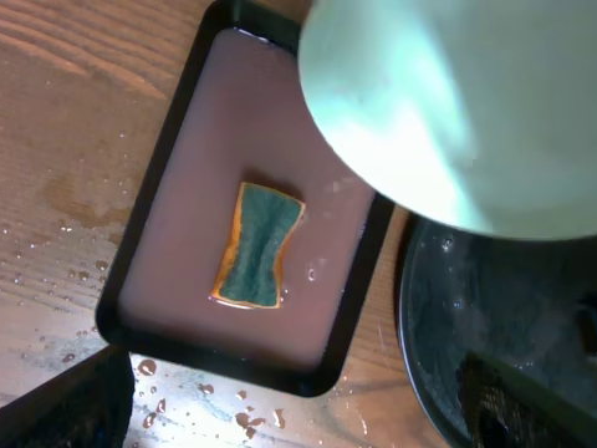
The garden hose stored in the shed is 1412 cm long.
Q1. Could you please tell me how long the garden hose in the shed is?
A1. 1412 cm

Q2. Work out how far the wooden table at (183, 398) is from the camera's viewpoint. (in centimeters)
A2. 32.5 cm

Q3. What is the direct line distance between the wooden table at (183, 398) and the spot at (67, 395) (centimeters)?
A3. 28.4 cm

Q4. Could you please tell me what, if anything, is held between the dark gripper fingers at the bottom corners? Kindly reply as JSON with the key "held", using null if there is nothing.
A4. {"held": null}

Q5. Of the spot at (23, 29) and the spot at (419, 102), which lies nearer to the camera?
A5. the spot at (419, 102)

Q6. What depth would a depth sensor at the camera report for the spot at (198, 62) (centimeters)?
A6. 32.1 cm

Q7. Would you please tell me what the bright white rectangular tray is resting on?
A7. The tray is black; it's on a wooden surface.

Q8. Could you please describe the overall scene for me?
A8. A rectangular tray with a dark rim sits on a wet wooden surface, with a small green and orange sponge-like piece inside it. A blurry, pale greenish object with a rounded edge fills the upper right, and there is a dark round item below it. Dark gripper parts show at the bottom corners.

